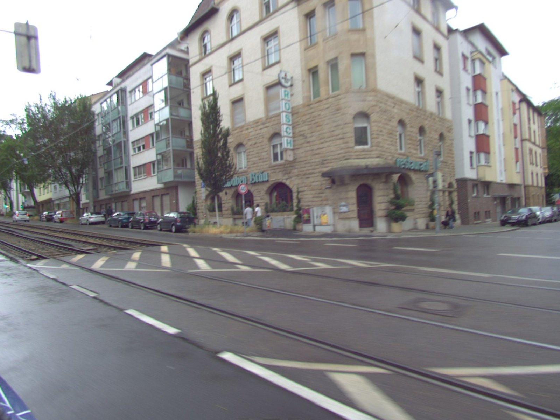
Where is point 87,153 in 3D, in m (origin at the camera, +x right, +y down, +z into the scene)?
(-22.35, -6.32, 40.03)

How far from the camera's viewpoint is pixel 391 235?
1786 cm

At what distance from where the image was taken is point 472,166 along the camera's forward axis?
106 feet

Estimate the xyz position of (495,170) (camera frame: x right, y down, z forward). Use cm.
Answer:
(2136, -378, 3515)

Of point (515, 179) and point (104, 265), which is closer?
point (104, 265)

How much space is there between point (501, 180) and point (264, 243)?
3412 centimetres

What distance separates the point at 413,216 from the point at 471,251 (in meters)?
12.1

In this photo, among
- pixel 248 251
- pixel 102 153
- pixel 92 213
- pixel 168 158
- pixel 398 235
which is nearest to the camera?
pixel 248 251

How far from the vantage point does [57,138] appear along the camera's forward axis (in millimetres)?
38971

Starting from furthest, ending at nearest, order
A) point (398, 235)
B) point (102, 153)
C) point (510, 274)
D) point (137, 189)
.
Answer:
point (102, 153) > point (137, 189) > point (398, 235) > point (510, 274)

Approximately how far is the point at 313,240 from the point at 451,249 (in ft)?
21.8

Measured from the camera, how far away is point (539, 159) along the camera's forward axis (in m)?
57.3

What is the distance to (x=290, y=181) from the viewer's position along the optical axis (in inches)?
891

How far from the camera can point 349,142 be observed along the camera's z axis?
1955 centimetres

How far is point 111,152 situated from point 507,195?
4536cm

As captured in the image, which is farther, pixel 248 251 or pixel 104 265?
pixel 248 251

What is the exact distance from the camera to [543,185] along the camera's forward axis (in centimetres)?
5812

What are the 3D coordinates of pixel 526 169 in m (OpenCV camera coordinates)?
(35.13, -5.57, 50.51)

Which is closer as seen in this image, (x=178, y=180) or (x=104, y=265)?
(x=104, y=265)

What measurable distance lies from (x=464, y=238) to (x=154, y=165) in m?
30.1

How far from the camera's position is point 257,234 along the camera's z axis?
2012cm

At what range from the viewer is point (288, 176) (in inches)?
894

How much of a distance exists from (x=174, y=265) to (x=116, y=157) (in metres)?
37.1
